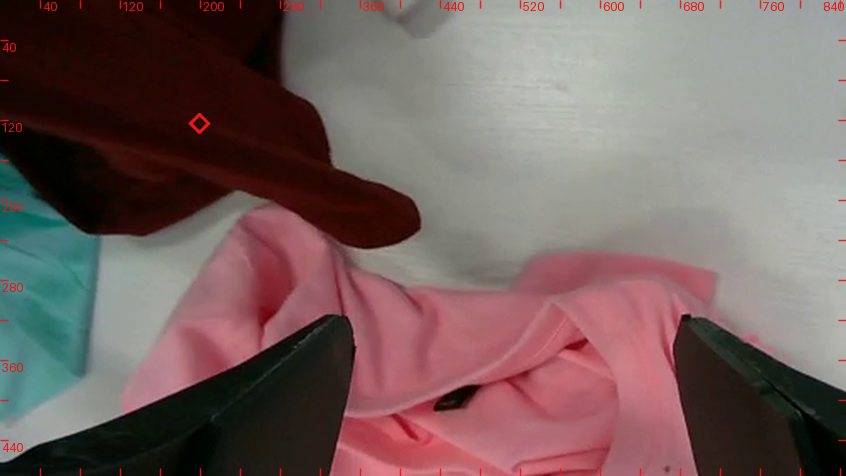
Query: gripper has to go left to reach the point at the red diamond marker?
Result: yep
